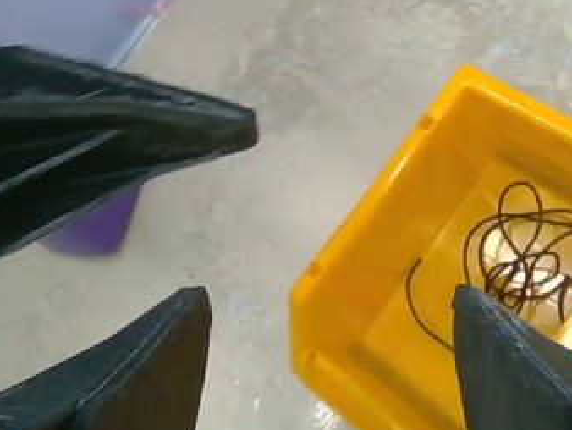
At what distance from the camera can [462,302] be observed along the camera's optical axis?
135mm

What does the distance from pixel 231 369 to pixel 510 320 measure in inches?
12.60

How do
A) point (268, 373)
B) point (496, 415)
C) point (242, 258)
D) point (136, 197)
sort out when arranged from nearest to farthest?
point (496, 415) < point (268, 373) < point (242, 258) < point (136, 197)

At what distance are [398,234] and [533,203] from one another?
78 mm

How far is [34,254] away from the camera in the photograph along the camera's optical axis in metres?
0.534

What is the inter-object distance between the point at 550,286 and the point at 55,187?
260 millimetres

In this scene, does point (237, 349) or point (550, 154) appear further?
point (237, 349)

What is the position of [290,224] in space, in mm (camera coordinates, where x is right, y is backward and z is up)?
(3, -429, -6)

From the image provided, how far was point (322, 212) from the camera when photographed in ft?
1.379

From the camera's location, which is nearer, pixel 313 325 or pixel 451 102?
pixel 451 102

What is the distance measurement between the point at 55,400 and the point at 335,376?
0.262 meters

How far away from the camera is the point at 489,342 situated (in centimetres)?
11.0

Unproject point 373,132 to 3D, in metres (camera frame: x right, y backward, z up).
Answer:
(0.056, -0.421, 0.052)

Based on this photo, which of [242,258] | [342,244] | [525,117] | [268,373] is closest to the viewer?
[525,117]

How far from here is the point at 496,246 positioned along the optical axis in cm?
35.6

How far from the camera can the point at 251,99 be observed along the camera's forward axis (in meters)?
0.479

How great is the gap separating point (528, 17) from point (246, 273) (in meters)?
0.237

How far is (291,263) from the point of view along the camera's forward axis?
0.419 metres

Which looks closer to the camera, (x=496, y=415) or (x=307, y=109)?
(x=496, y=415)

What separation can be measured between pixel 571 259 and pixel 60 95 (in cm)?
28.1

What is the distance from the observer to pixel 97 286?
49.1cm

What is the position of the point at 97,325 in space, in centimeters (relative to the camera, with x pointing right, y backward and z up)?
(-13.3, -48.0, -7.8)

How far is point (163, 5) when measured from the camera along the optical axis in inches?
22.45
